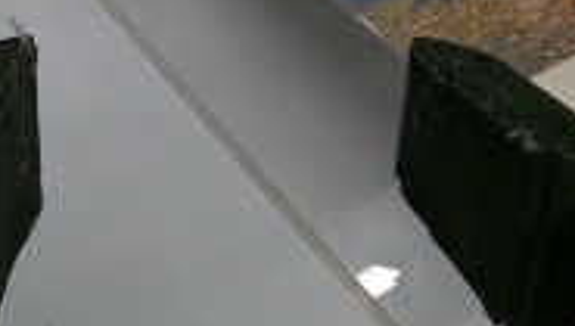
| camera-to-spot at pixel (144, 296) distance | 18.6 centimeters |
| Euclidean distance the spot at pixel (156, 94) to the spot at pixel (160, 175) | 3.1 centimeters |
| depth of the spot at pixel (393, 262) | 22.5 centimeters |
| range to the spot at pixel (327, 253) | 21.5 centimeters |
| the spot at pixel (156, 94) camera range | 22.2 centimeters |
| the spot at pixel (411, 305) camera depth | 22.0 centimeters |
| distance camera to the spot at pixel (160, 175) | 20.7 centimeters |
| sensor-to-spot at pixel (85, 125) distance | 20.5 centimeters |
